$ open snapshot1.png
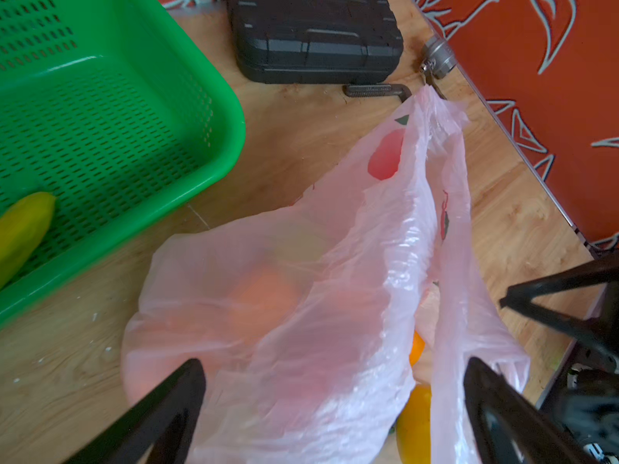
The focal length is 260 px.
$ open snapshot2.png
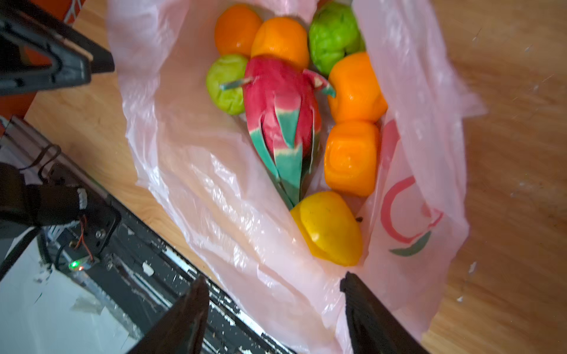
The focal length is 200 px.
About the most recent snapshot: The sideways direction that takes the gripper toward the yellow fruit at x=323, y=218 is right.
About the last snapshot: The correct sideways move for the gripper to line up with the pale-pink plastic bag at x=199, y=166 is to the left.
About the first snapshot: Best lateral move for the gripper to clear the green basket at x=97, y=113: right.
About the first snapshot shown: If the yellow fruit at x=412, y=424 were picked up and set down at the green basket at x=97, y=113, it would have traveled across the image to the left.
